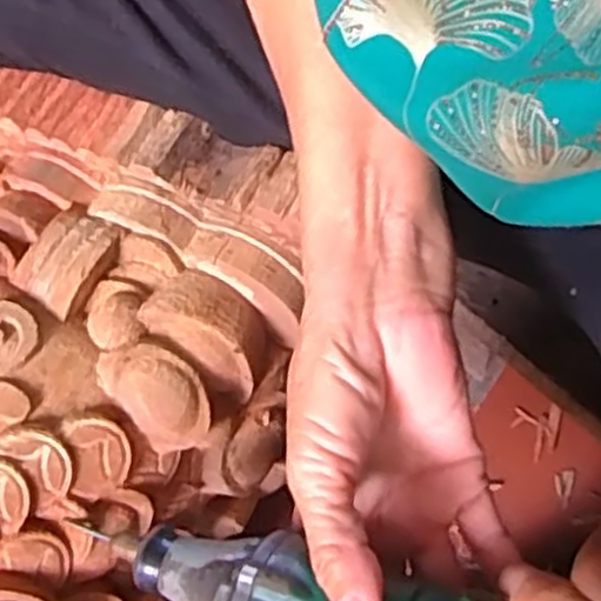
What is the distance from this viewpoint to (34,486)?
0.339 metres

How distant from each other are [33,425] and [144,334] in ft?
0.194

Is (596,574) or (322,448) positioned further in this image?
(596,574)

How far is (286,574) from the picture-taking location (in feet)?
0.944

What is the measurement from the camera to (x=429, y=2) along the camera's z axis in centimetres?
25.4

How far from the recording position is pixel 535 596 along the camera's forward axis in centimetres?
26.6

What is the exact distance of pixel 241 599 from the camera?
11.29 inches

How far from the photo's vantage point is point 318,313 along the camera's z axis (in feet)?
1.013

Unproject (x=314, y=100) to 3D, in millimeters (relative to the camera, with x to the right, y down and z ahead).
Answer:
(5, -76, 332)

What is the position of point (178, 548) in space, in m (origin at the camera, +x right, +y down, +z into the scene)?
(-0.045, 0.092, 0.315)

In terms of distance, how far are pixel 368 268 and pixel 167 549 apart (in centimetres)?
12.8

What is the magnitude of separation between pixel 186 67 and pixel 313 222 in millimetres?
104

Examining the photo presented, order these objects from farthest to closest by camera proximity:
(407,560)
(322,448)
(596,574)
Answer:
(596,574)
(407,560)
(322,448)

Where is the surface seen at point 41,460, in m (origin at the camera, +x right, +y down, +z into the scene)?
(-0.103, 0.064, 0.340)

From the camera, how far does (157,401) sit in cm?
35.0

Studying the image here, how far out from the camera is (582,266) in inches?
13.35

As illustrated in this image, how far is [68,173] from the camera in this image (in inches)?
15.81

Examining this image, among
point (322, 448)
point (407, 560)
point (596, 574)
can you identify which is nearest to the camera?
point (322, 448)

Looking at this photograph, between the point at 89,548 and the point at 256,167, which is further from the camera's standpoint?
the point at 256,167

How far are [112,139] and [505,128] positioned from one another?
22.9 cm

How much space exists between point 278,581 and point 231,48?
223mm
